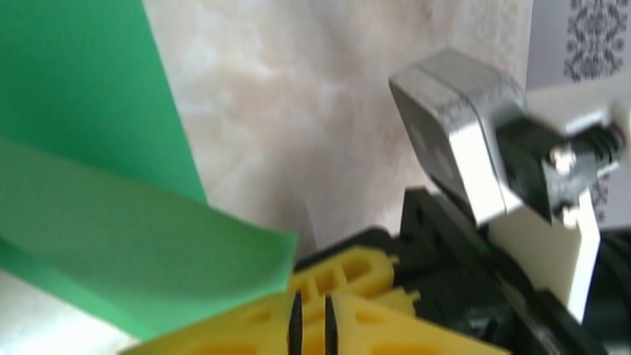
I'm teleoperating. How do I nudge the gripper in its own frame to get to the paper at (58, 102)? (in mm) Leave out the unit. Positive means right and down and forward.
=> (-57, -38, 24)
